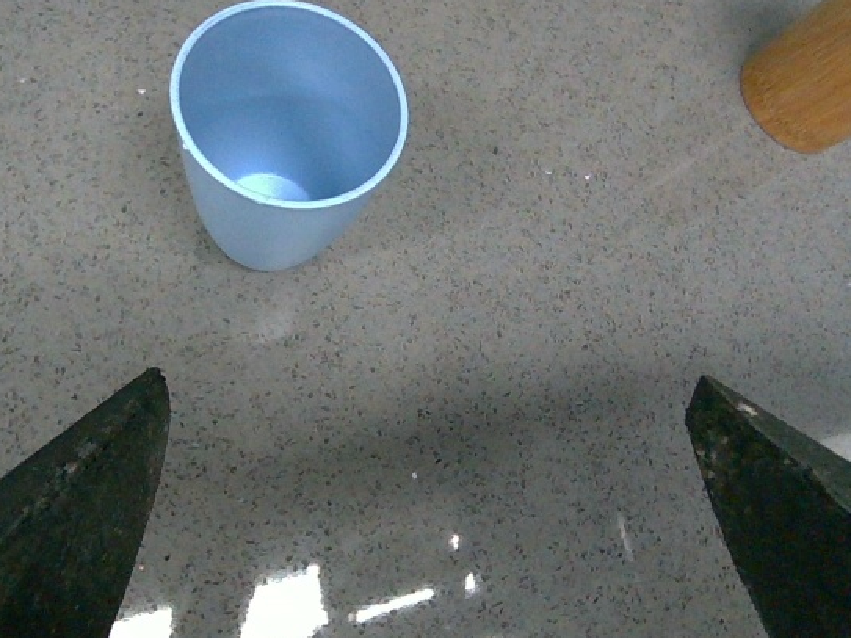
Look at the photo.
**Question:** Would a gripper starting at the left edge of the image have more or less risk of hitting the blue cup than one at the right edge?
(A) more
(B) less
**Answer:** (A)

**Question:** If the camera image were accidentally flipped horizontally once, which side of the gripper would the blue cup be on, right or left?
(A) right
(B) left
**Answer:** (A)

